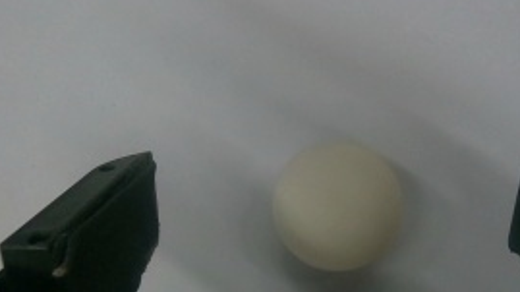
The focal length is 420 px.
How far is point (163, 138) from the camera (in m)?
0.16
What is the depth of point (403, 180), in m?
0.16
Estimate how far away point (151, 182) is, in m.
0.09
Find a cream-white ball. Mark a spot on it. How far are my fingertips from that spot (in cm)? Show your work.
Where the fingertips would meet: at (324, 176), depth ≈ 11.2 cm
Cream-white ball: at (339, 196), depth ≈ 13.6 cm
Forward = object depth − fingertip depth = 13.6 − 11.2 = 2.4 cm
Right of the fingertips ≈ 0.7 cm
Down from the fingertips ≈ 0.8 cm
Straight-line distance = √(forward² + right² + down²) = √(2.4² + 0.7² + 0.8²) = 2.6 cm
